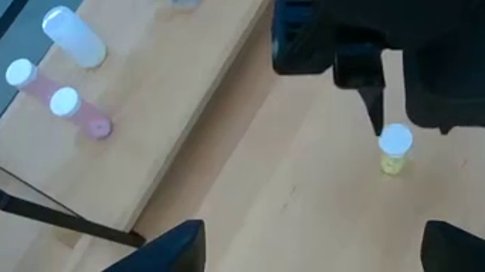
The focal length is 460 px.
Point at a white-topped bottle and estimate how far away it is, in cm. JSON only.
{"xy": [70, 106], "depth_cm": 39.0}
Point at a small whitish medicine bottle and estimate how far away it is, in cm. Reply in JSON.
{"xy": [70, 31], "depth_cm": 43.3}
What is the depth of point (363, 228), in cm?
41.1
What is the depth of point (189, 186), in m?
0.460
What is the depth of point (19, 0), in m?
1.834
